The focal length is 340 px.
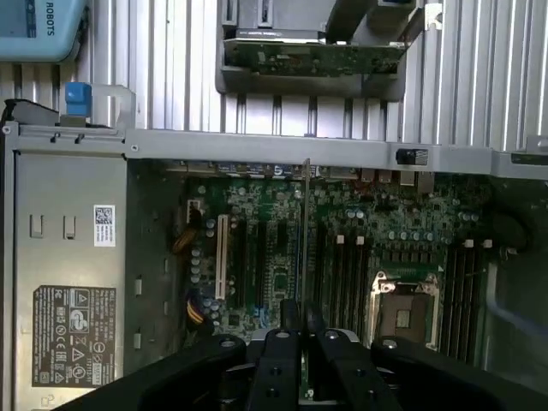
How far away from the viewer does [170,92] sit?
1.194 ft

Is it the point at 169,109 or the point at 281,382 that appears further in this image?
the point at 169,109

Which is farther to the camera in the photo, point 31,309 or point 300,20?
point 300,20

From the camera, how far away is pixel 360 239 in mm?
341

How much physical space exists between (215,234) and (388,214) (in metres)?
0.184

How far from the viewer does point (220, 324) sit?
0.358 m

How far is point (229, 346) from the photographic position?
3.90 inches

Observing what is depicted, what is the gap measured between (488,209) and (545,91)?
6.11 inches

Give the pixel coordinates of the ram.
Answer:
(304, 230)

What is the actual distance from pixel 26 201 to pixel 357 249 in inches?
11.30

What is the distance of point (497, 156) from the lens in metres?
0.219

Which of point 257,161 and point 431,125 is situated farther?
point 431,125

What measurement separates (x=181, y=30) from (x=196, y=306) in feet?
0.959

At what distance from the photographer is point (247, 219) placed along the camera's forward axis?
1.161 ft

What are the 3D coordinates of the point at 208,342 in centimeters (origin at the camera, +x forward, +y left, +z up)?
(10.1, 1.9, -4.0)

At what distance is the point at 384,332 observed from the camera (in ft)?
1.191

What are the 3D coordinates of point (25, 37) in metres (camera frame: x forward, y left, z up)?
(0.323, 0.240, 0.167)

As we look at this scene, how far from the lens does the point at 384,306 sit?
0.362 meters
